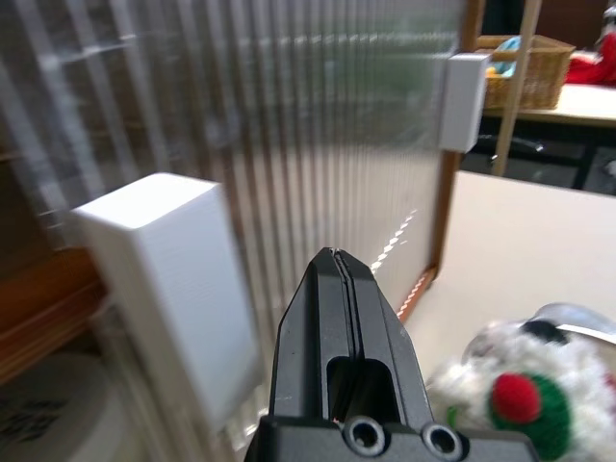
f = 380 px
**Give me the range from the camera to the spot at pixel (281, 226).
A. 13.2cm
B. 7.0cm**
A

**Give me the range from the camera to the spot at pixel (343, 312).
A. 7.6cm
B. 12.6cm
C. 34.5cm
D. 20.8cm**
A

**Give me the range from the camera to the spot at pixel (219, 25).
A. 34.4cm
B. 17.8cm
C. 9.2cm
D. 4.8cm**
C

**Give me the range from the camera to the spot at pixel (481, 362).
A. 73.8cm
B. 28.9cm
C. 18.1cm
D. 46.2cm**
C

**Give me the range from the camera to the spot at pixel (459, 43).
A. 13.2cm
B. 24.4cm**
B

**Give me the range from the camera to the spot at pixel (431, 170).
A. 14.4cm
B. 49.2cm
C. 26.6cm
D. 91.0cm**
C

